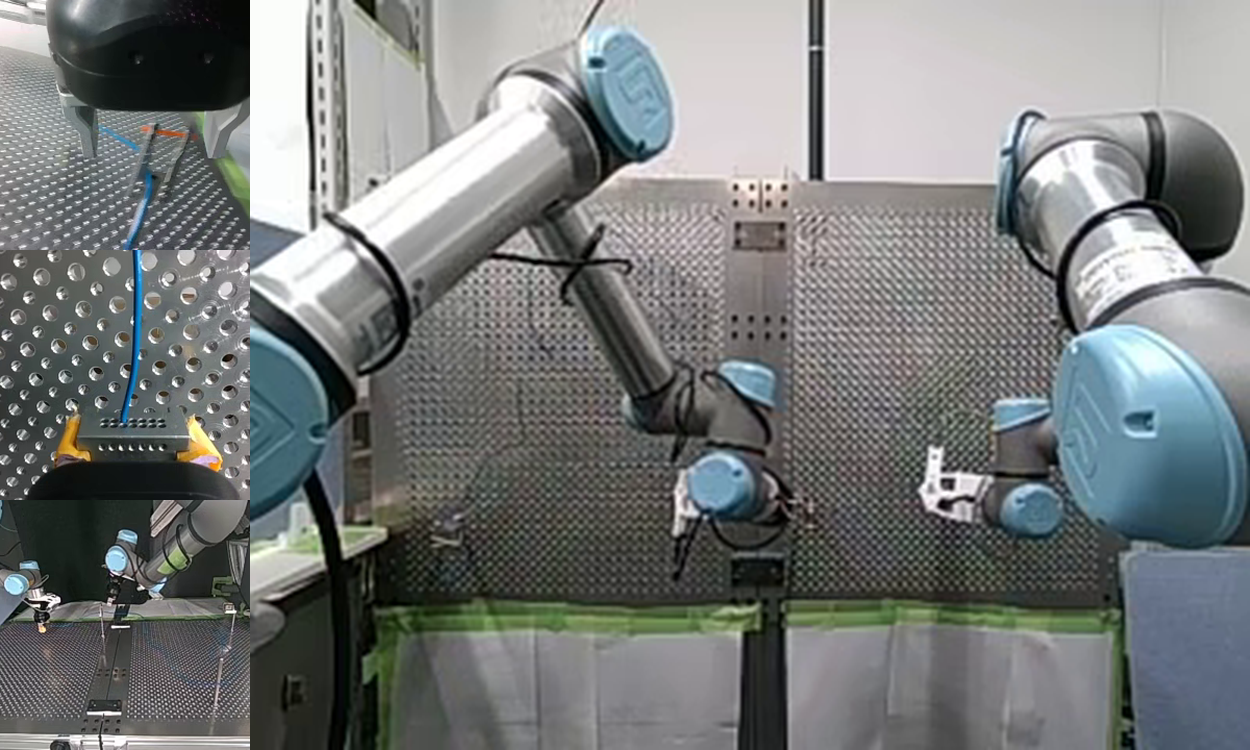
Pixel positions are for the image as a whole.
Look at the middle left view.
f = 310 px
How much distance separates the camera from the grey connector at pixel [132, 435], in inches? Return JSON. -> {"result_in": 4.3}
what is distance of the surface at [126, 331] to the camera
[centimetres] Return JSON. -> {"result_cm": 18.5}
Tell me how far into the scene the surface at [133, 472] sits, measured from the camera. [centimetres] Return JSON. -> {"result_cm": 7.6}
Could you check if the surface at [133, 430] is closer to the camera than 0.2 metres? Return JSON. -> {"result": true}
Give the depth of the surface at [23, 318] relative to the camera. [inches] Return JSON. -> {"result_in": 7.5}
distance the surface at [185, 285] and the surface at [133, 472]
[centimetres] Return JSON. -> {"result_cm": 12.3}
